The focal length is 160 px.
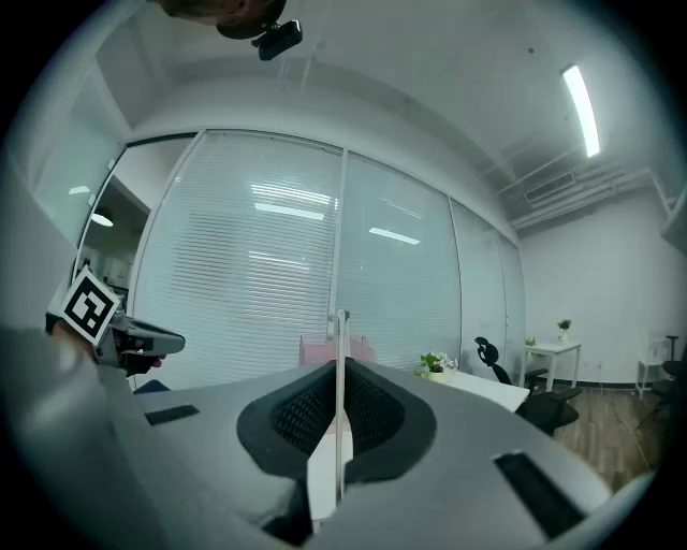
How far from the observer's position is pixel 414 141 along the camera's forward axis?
1.42 meters

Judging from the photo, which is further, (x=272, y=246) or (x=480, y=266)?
(x=480, y=266)

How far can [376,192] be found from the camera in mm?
1069

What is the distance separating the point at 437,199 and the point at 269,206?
1427mm

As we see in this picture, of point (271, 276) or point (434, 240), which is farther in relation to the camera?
point (434, 240)

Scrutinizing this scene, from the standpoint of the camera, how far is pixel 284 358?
0.71 metres

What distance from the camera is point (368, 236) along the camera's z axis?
38.54 inches

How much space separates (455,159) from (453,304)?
201.7cm

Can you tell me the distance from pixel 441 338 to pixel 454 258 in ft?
2.28

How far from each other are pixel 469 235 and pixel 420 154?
100.8 centimetres

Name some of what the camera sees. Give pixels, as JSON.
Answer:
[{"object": "organizer", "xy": [317, 349]}]

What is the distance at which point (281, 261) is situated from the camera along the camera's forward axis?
2.581ft

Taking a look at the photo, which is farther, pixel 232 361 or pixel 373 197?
pixel 373 197

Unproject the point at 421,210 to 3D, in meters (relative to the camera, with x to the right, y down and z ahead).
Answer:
(0.634, -0.528, 1.206)

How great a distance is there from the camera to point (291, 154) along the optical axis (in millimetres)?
906

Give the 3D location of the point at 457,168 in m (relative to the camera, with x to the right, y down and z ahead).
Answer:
(1.506, -1.407, 1.658)

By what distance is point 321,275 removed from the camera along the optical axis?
841mm

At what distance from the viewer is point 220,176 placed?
28.82 inches
